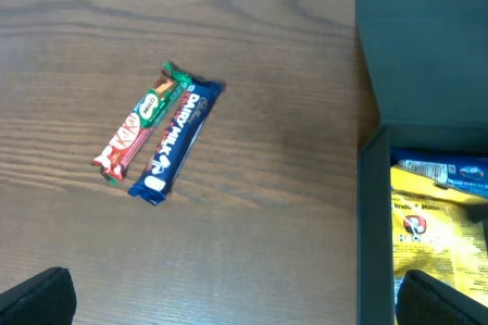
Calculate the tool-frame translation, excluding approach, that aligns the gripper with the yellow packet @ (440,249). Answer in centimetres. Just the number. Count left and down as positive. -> -17.0, 11.6
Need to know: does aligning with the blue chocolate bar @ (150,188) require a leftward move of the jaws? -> Yes
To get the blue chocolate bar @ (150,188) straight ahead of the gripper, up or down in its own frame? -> down
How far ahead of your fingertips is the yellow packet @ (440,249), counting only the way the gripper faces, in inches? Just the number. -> 6.1
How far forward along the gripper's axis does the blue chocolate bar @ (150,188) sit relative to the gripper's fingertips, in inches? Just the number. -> 9.2
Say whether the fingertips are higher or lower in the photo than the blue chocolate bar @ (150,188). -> Lower
